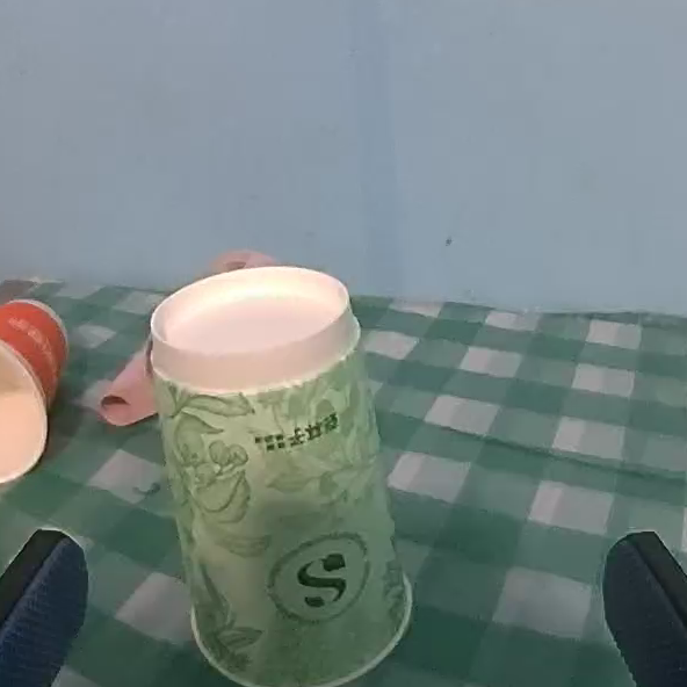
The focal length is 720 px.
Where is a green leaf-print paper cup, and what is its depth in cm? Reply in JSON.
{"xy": [262, 397], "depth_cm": 18.6}
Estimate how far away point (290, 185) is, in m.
0.497
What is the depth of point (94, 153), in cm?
53.4
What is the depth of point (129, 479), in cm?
34.8
